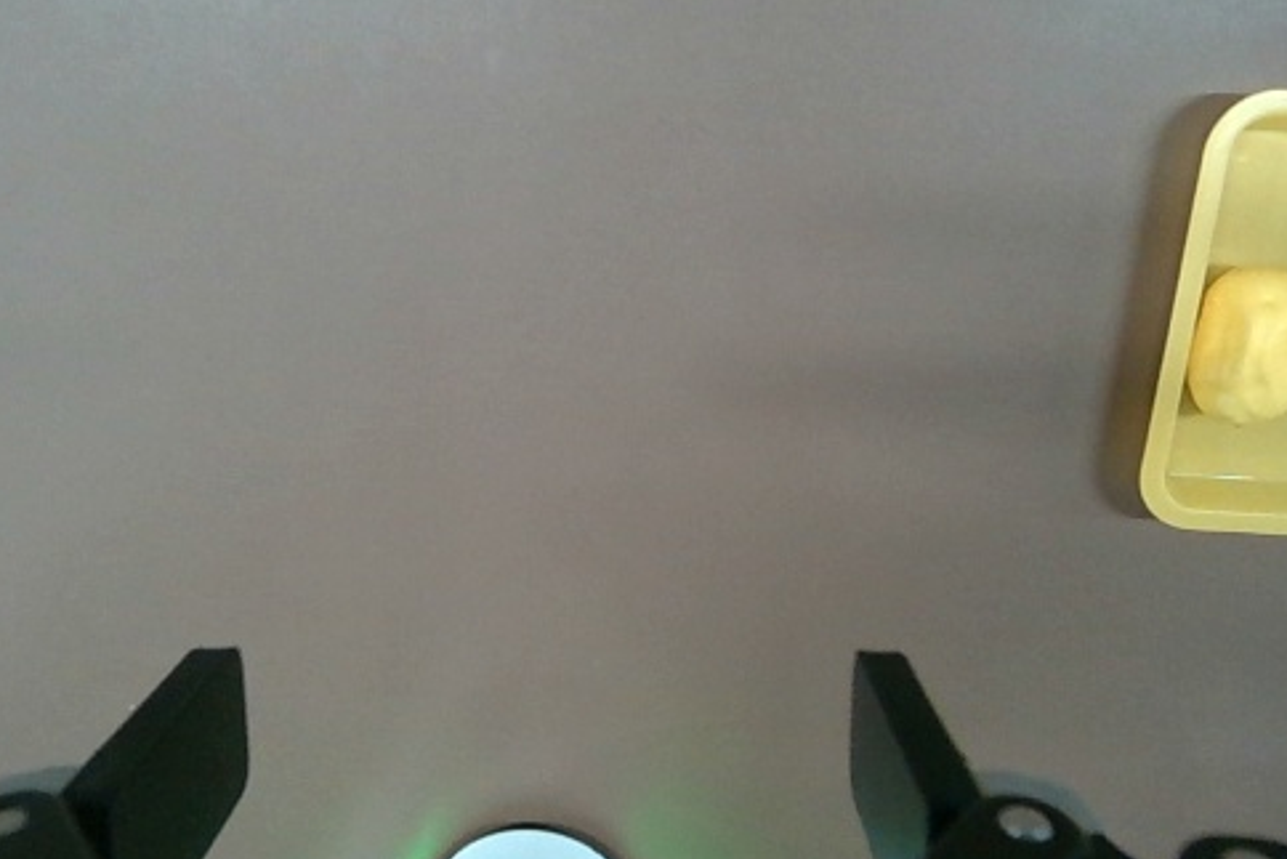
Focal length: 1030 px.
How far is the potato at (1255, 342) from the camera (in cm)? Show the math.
Physical size ≈ 8.7 cm
Endpoints: (1234, 422), (1276, 268)
Size in the image = √((1276 − 1234)² + (422 − 268)²) = 160 px
Distance = focal length × physical size / size in the image = 1030 × 8.7 / 160 = 56.0 cm
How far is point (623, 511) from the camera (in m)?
0.636
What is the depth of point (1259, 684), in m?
0.644
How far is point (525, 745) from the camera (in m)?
0.679
